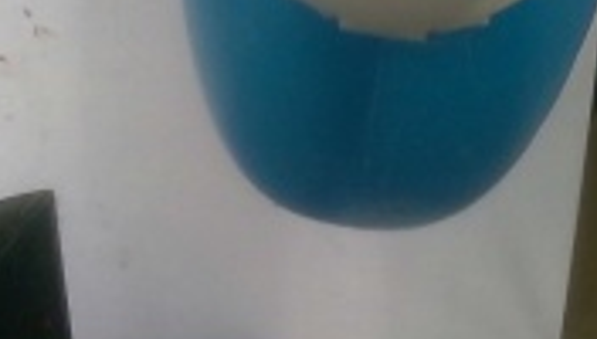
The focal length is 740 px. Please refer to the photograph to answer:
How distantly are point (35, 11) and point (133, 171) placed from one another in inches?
3.43

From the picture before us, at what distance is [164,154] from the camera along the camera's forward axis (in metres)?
0.357

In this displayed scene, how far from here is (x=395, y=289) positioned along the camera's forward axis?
1.205 feet

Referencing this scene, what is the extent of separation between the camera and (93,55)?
0.348 meters

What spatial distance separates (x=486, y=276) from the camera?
0.364 m

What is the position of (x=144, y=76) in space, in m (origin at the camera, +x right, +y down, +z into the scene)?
(-0.073, -0.044, 0.349)

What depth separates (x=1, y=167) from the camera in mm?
363

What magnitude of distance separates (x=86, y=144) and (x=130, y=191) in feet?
0.102

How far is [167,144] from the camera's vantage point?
0.356 m

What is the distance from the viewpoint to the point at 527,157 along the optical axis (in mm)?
351

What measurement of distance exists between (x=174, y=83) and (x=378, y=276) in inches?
5.39

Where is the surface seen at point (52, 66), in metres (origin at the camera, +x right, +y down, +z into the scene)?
(-0.116, -0.049, 0.350)

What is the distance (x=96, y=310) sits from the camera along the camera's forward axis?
0.377 meters

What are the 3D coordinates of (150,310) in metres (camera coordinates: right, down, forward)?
(-0.075, 0.072, 0.375)

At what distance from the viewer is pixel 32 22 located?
34.6 cm
